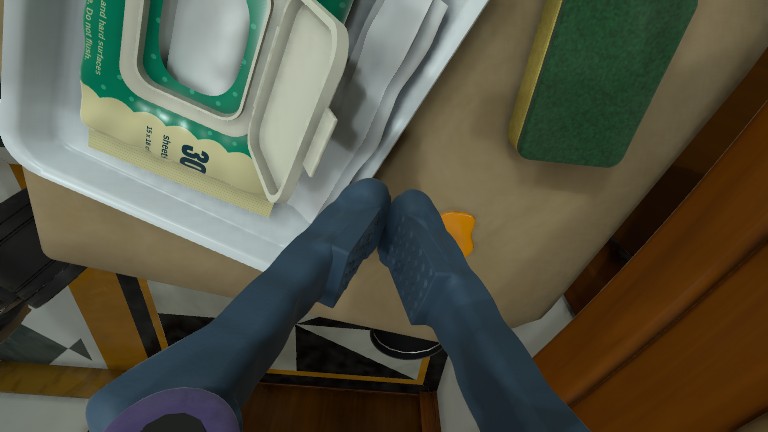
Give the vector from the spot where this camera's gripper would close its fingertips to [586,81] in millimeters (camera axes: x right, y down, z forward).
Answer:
(110, -73, 62)

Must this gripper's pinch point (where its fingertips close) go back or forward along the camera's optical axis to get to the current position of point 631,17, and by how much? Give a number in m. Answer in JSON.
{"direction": "forward", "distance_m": 0.046}

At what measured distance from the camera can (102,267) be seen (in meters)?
0.321

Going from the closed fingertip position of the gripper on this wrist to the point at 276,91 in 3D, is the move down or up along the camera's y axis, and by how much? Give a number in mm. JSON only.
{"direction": "up", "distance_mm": 65}

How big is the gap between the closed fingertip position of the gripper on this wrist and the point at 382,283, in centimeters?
19.6

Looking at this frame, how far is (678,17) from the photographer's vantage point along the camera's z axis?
0.595ft

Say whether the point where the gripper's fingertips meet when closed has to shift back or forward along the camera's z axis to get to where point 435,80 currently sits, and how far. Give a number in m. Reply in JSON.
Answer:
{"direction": "forward", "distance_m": 0.074}

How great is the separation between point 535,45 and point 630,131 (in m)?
0.075

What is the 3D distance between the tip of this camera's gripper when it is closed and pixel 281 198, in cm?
5.6

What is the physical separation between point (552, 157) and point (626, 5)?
0.082m

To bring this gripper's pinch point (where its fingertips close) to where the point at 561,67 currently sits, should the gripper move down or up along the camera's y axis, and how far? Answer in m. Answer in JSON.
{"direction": "up", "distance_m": 0.079}

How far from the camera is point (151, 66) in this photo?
19.5 cm

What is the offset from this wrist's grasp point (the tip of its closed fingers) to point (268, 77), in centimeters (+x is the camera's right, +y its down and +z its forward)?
(-6.0, -7.2, 5.5)

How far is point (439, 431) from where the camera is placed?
104.3 centimetres

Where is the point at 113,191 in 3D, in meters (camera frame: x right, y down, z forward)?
(-0.191, -0.017, 0.257)

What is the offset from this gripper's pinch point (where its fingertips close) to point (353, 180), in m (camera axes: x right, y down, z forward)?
(-0.021, -0.024, 0.112)

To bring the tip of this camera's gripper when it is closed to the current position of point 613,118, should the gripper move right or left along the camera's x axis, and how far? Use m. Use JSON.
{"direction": "right", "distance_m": 0.132}

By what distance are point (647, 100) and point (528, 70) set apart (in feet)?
0.217

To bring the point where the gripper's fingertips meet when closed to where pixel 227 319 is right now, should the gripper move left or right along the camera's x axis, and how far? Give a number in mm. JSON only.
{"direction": "left", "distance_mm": 30}

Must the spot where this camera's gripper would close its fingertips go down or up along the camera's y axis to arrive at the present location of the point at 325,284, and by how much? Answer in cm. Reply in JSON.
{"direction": "down", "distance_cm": 1.9}
